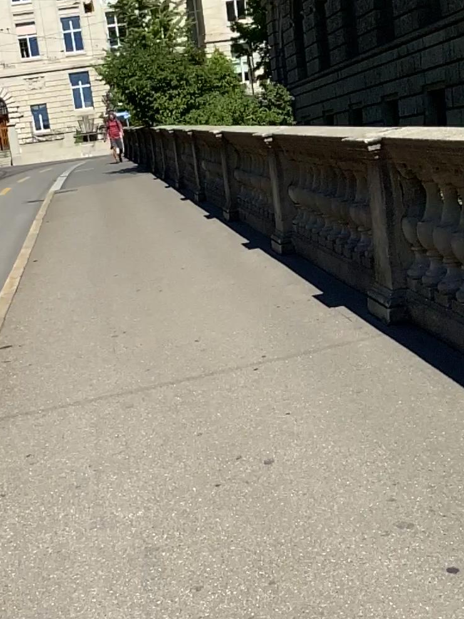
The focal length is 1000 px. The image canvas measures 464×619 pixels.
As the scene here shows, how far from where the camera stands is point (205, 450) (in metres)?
4.20

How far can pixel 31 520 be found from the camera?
3699 millimetres

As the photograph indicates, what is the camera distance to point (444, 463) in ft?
12.0

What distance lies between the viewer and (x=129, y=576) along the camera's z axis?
10.2 ft

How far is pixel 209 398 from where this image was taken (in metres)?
4.89

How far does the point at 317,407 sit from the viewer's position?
4.54 m

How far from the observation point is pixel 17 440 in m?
4.65

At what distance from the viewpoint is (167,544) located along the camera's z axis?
3.33 m

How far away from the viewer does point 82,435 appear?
4580mm
